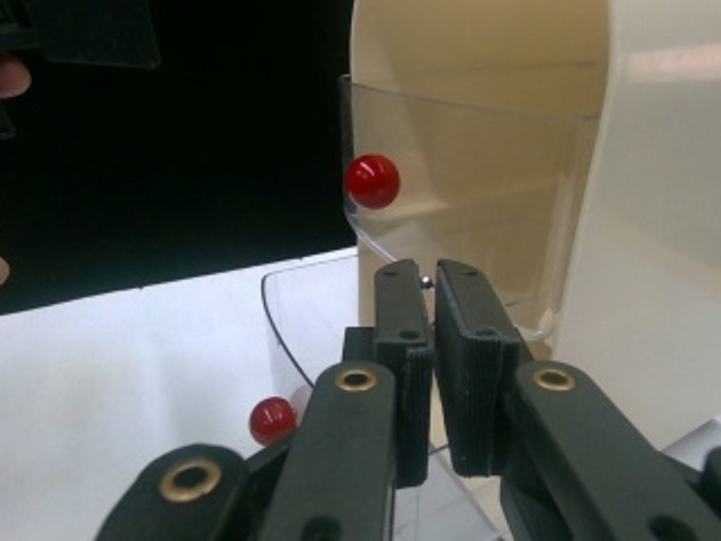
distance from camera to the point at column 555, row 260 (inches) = 4.9
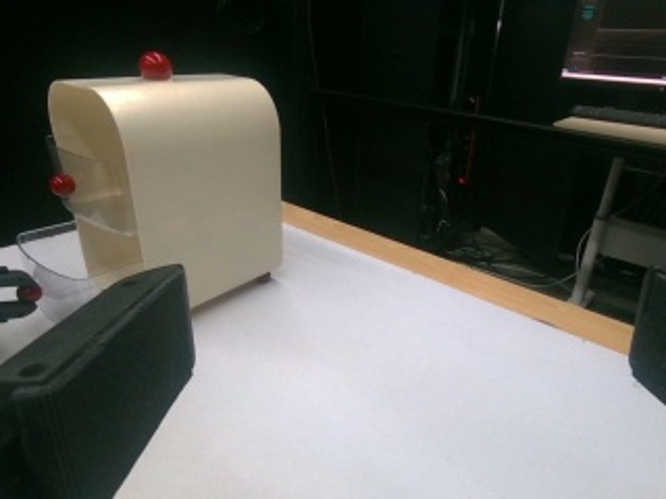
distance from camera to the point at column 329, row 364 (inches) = 15.3
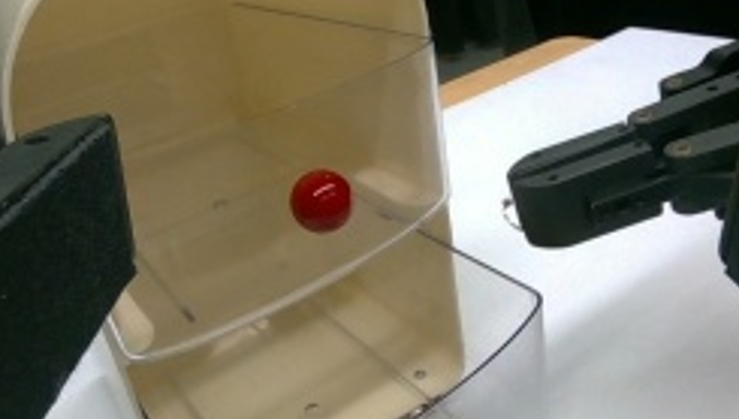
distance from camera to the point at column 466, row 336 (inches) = 10.6
